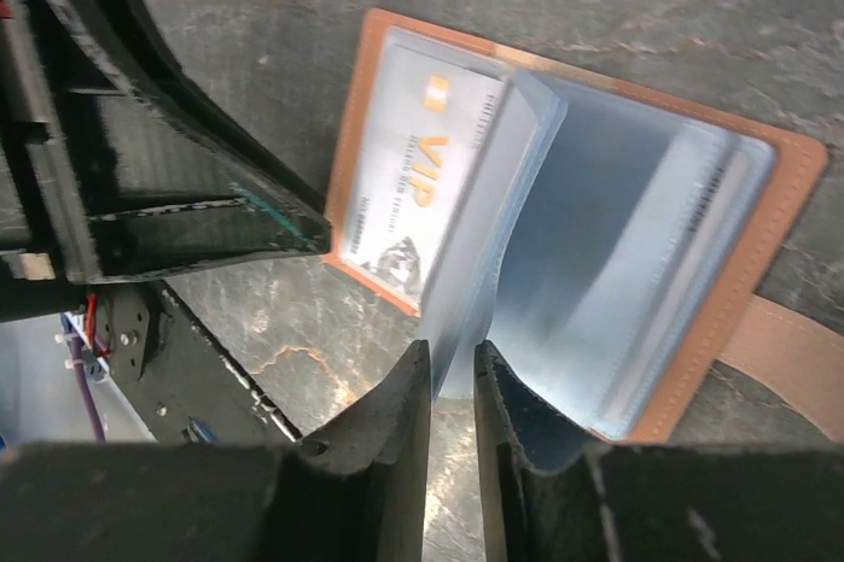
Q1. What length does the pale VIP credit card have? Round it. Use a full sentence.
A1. Physically, the pale VIP credit card is about 3 inches in length.

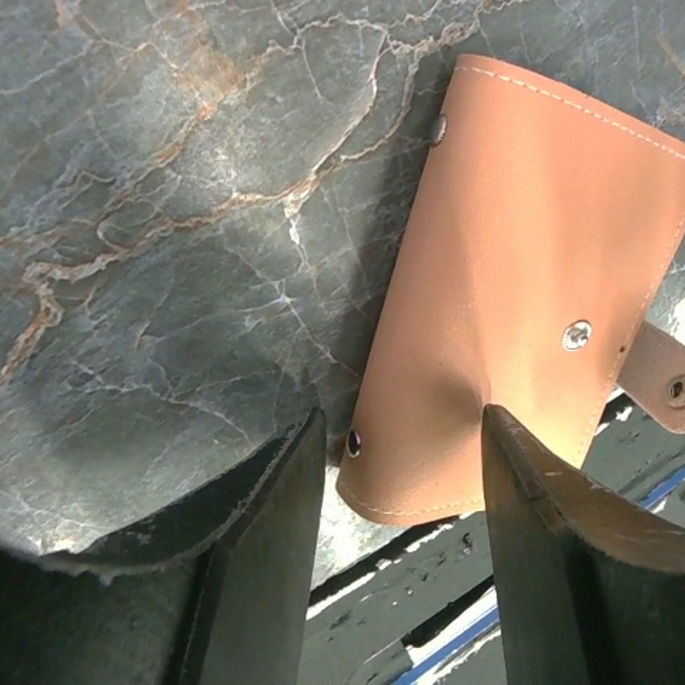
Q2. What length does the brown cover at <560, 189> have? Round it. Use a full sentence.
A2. Physically, the brown cover at <560, 189> is about 4 inches in length.

